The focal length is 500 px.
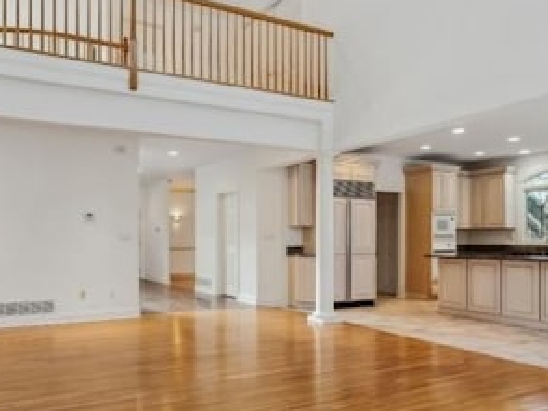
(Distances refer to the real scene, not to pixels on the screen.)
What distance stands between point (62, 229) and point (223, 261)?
396 cm

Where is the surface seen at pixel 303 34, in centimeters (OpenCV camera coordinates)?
(38, -247, 752)

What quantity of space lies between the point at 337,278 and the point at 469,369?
12.1ft

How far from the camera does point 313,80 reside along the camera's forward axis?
728 centimetres

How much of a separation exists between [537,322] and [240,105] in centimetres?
453

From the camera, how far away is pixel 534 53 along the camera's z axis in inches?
201

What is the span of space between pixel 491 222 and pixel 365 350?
6014 mm

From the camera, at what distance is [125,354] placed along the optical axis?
185 inches

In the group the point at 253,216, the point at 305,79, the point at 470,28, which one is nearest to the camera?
the point at 470,28

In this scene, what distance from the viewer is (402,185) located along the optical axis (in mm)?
9751

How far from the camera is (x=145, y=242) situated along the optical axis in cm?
1333

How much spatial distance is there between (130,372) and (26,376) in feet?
2.83

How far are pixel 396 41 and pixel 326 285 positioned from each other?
3.23 metres

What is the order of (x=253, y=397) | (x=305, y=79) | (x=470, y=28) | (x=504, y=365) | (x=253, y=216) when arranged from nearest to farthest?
(x=253, y=397)
(x=504, y=365)
(x=470, y=28)
(x=305, y=79)
(x=253, y=216)

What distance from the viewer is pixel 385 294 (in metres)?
10.2

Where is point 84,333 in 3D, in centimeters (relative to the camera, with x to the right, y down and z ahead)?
(-230, 155, 566)

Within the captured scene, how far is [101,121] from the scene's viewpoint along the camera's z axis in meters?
5.17

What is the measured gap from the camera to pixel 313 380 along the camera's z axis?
13.2 feet

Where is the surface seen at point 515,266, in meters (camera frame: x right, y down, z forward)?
(3.05, 0.82, 6.83)

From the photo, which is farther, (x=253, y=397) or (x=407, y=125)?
(x=407, y=125)

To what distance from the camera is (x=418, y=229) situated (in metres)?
9.61

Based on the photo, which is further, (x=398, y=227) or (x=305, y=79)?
(x=398, y=227)

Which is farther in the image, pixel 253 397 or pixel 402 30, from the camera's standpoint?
pixel 402 30
